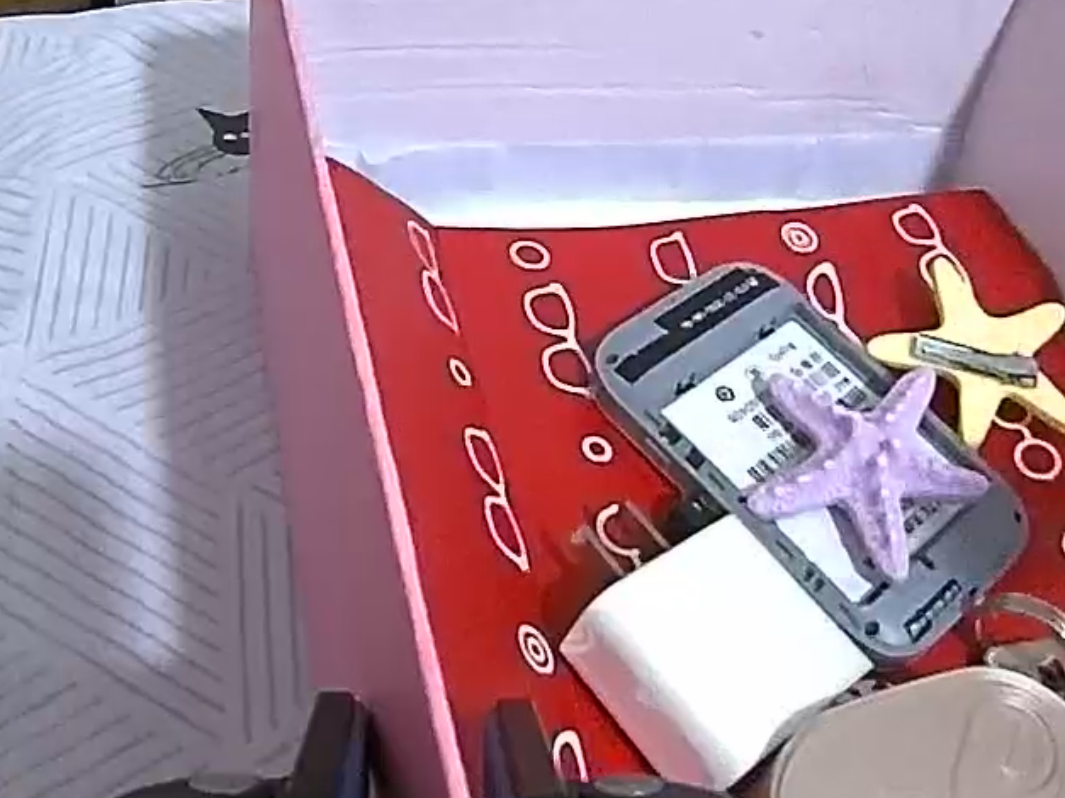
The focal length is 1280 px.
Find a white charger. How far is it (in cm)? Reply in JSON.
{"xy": [705, 652], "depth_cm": 22.9}
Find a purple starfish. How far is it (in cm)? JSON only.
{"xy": [865, 467], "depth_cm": 25.9}
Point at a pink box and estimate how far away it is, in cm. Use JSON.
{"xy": [573, 31], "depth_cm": 29.1}
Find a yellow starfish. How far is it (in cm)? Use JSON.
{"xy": [969, 330], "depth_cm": 29.3}
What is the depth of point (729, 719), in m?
0.221
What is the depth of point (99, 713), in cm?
23.7
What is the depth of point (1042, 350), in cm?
29.8
